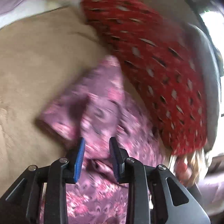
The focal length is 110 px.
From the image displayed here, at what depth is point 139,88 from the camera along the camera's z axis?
41.8cm

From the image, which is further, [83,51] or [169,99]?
[169,99]

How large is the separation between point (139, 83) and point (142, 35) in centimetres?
19.2

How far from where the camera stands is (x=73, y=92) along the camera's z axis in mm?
156

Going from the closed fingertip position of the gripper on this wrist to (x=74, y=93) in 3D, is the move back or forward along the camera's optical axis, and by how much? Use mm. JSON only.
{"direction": "forward", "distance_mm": 25}

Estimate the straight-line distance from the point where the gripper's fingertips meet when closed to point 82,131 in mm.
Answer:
32

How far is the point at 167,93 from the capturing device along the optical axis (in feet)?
1.243

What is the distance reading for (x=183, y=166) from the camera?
724 mm

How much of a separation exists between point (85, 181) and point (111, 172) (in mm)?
56

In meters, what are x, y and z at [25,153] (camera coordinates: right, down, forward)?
(-0.122, 0.061, 0.105)

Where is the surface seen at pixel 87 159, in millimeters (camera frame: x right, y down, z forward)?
(-41, 84, 169)

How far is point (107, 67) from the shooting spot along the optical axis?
0.639 ft

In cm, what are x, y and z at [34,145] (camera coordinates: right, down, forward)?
(-11.1, 5.0, 11.8)

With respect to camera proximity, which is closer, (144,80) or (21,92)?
(21,92)

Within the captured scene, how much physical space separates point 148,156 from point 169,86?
264 millimetres

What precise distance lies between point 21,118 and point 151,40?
38.0 centimetres

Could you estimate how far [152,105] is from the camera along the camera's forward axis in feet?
1.485

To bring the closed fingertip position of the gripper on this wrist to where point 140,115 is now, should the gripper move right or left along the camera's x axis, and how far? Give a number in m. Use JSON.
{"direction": "right", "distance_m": 0.099}

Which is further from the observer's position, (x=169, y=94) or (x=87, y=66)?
(x=169, y=94)

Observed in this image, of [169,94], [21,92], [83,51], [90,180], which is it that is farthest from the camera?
[169,94]

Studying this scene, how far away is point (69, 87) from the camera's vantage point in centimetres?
18.0

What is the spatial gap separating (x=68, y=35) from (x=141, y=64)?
255 mm

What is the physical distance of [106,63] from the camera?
19.8cm

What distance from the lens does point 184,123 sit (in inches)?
17.10

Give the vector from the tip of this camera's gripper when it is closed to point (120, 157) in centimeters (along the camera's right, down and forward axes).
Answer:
(2.2, 0.1, -4.7)

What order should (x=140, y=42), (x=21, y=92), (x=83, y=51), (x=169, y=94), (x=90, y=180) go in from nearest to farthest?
(x=21, y=92)
(x=90, y=180)
(x=83, y=51)
(x=140, y=42)
(x=169, y=94)

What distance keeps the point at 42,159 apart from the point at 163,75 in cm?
41.3
